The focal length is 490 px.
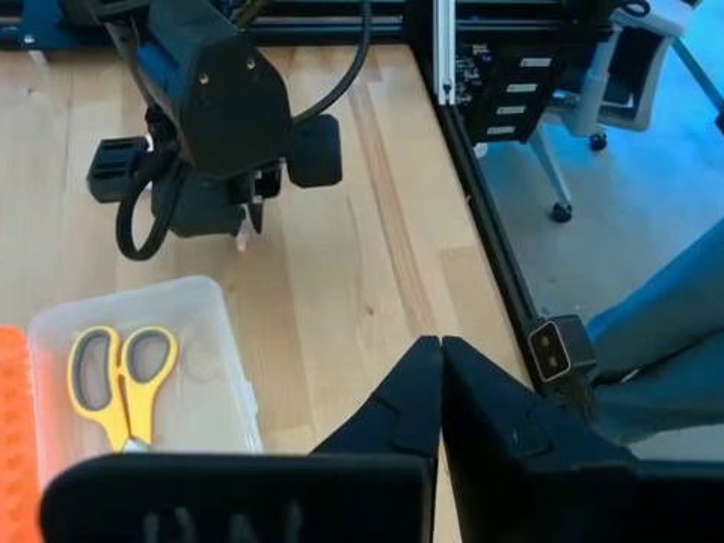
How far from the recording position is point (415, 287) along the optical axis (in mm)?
446

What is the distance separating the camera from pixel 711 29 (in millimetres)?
2074

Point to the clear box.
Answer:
[214, 380]

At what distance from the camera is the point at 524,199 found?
148.1 cm

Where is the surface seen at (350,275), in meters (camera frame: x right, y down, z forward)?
(-0.009, 0.004, 0.445)

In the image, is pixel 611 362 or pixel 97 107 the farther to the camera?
pixel 611 362

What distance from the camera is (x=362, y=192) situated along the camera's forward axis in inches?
19.37

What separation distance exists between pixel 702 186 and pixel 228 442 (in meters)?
1.81

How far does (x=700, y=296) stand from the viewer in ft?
2.63

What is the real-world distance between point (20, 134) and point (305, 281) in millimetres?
309

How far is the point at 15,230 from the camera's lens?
1.424ft

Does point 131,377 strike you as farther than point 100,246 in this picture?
No

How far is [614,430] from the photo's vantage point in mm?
1069

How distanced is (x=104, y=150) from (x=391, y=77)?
13.15 inches

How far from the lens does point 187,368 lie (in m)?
0.38

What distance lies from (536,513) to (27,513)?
1.278ft

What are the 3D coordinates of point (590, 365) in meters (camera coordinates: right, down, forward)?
(0.178, 0.074, 0.367)

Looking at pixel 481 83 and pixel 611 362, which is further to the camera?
pixel 611 362
